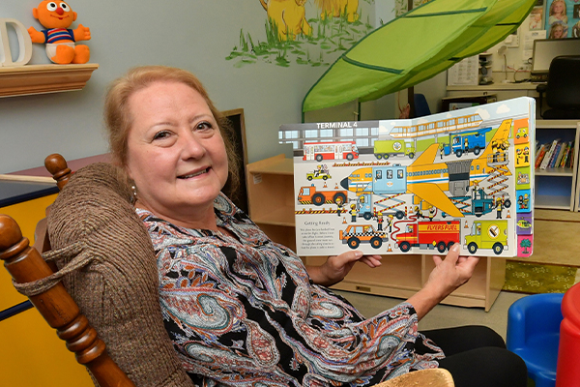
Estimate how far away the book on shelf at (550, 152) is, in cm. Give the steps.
Edges: (558, 139), (542, 169)
Actual span: about 27.5 cm
Apparent span = sqrt((558 - 542)^2 + (169 - 139)^2) = 34 px
Focal length: about 520 px
Depth = focal length * actual span / apparent span = 520 * 27.5 / 34 = 420.6 cm
